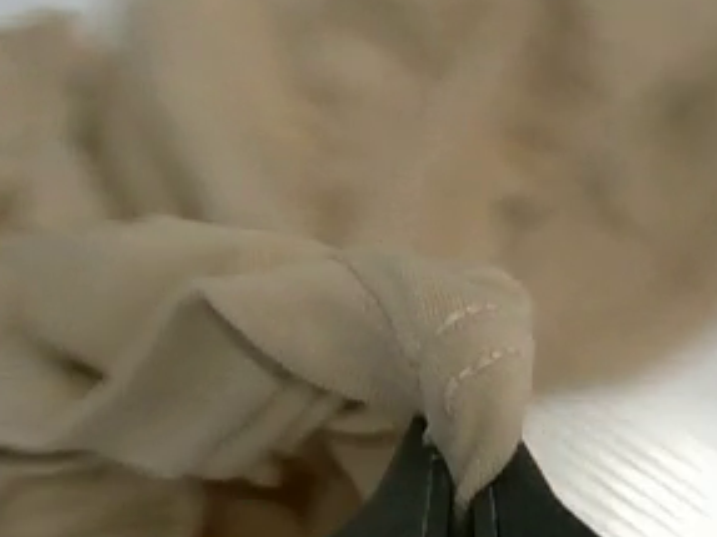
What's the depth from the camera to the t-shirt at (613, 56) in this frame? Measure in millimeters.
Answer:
258 millimeters
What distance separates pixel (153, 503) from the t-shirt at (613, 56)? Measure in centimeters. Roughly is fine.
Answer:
17 centimeters
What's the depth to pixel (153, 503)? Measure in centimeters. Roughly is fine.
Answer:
26 centimeters
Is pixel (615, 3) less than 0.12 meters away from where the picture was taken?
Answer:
nope
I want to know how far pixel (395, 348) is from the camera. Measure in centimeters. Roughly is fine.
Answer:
14 centimeters
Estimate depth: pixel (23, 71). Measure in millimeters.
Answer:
337 millimeters
